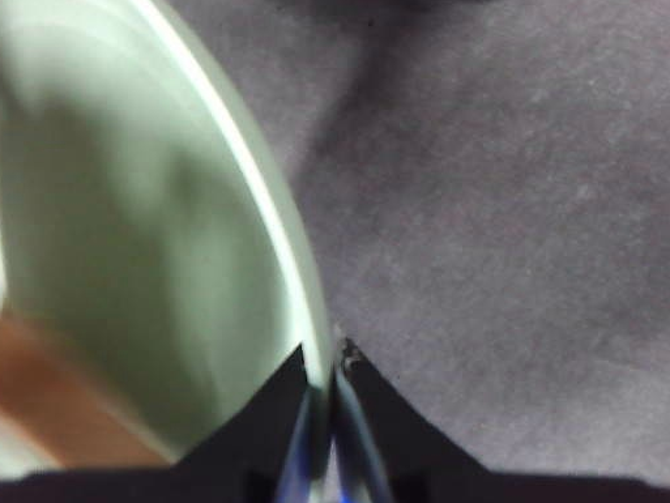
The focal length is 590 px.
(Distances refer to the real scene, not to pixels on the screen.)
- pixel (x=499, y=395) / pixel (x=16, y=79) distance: 227 millimeters.
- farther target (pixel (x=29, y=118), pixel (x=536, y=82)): Pixel (x=536, y=82).
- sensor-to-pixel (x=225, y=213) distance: 158 millimeters.
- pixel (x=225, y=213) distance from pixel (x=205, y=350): 44 millimeters.
